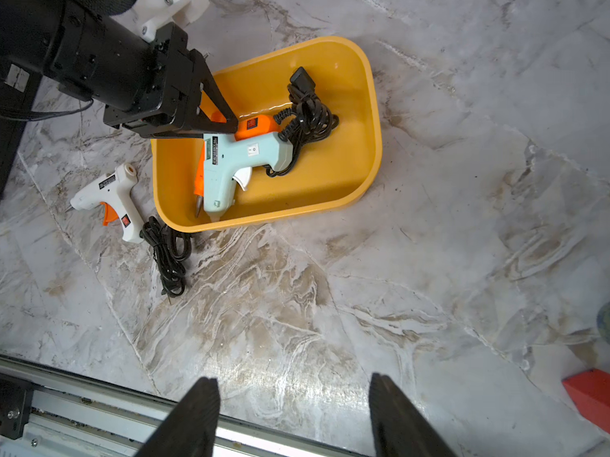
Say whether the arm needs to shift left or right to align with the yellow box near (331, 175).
right
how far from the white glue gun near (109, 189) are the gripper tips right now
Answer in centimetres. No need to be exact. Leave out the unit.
40
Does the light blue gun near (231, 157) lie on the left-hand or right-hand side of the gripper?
left
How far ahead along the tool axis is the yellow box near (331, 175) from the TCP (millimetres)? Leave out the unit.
245
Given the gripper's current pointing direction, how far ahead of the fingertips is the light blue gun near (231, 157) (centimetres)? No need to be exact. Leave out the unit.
24
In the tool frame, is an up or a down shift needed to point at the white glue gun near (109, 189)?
down
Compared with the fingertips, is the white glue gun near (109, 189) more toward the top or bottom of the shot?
top
